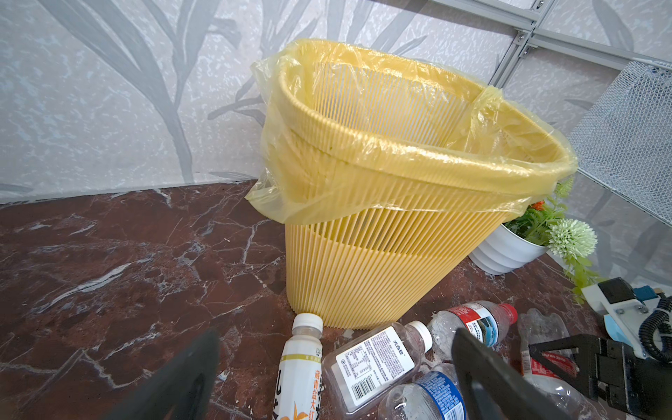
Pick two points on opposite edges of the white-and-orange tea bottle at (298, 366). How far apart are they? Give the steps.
Physical size ≈ 4.7 cm
Opposite edges: (279, 365), (321, 369)
Size in the image = sqrt((321 - 279)^2 + (369 - 365)^2) = 42 px
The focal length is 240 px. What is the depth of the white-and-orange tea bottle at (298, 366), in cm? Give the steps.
Distance from the camera = focal length * physical size / size in the image = 240 * 4.7 / 42 = 26.9 cm
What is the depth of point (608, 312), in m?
0.31
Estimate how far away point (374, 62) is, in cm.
32.4
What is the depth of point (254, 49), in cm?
42.0
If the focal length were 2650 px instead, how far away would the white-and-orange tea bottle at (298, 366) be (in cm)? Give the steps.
Distance from the camera = focal length * physical size / size in the image = 2650 * 4.7 / 42 = 296.5 cm
